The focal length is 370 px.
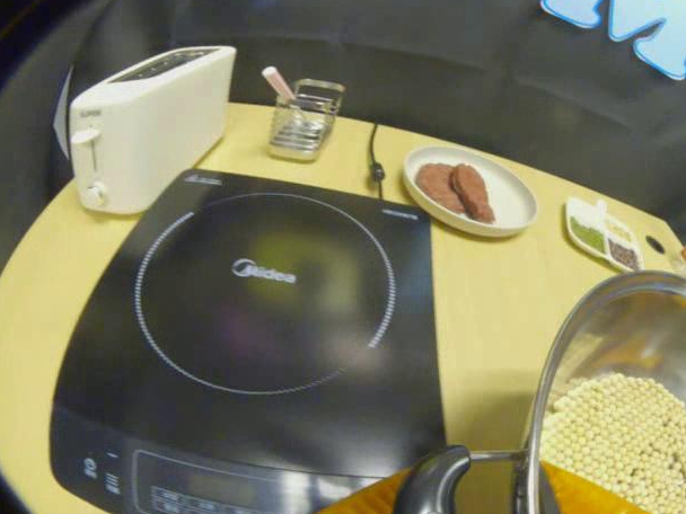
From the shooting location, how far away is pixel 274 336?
24.5cm

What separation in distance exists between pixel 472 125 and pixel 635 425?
0.647 meters

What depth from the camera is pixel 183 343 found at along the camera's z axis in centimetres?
22.9

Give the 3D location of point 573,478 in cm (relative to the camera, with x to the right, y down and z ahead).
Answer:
(7.6, 9.3, 8.7)

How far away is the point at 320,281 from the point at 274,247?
5.7 centimetres

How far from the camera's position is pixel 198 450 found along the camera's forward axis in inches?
6.86

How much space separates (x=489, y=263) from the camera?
0.410m

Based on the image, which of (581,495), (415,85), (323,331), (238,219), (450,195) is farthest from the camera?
(415,85)

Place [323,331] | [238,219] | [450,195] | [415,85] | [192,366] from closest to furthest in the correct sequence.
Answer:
[192,366]
[323,331]
[238,219]
[450,195]
[415,85]

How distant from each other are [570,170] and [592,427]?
696 mm

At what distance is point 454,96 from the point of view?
600 mm

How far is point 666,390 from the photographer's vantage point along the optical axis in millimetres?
159

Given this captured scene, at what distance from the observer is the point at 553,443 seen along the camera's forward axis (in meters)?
0.141

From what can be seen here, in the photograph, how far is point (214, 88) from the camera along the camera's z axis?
1.383 ft

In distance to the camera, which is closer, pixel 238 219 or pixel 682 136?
pixel 238 219

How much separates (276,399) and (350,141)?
500mm

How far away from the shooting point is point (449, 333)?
0.326m

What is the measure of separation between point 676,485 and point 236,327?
1.056 ft

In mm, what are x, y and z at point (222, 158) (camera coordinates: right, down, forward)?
(-190, -164, 503)

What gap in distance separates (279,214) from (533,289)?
30.5 cm

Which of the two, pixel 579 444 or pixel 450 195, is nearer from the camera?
pixel 579 444

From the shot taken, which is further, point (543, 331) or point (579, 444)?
point (543, 331)

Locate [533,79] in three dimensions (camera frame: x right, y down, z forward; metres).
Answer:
(0.312, -0.398, 0.539)
